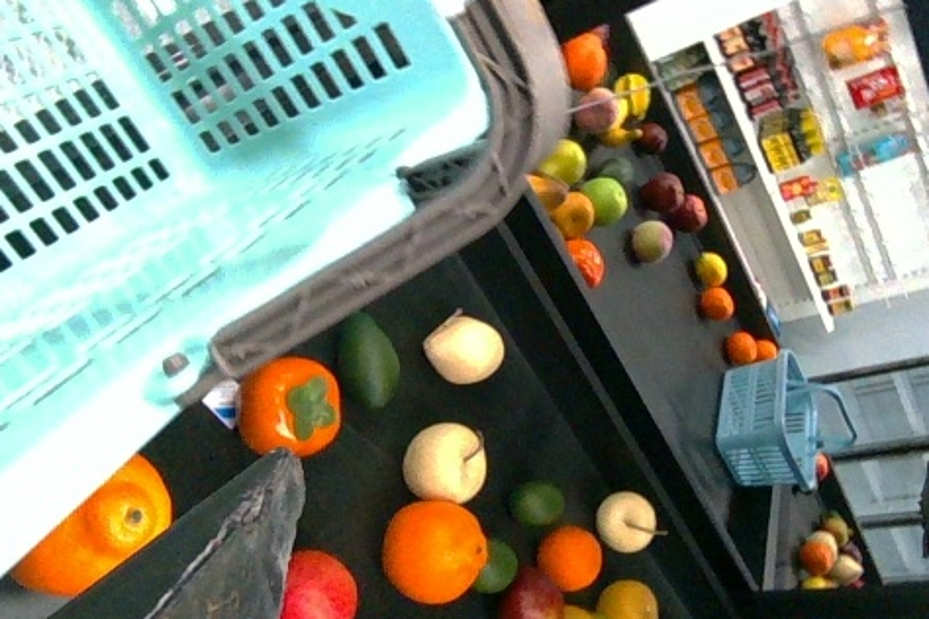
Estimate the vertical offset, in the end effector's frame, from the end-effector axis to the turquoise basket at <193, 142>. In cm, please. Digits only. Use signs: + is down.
7.6

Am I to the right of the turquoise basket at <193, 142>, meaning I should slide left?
Yes.

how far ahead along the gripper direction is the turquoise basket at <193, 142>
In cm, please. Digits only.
38.1

